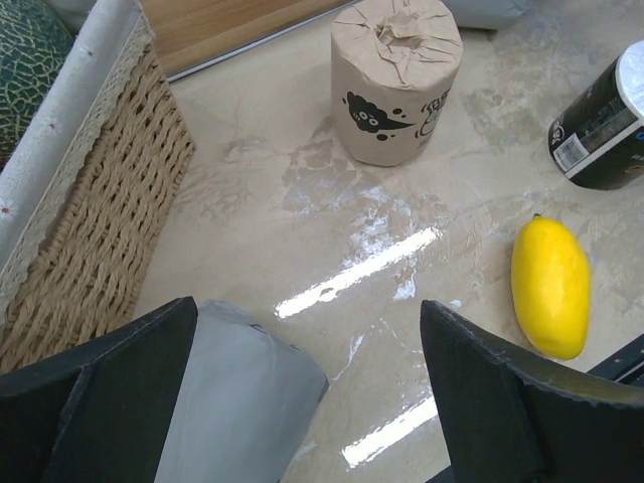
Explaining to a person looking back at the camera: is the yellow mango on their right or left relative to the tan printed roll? Left
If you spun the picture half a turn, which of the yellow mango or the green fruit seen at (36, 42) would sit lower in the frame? The green fruit
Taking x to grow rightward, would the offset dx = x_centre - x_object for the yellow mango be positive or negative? Negative
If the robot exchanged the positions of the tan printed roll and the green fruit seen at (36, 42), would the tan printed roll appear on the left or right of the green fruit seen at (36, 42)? Left
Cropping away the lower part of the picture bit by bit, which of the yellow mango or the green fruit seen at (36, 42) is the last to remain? The green fruit
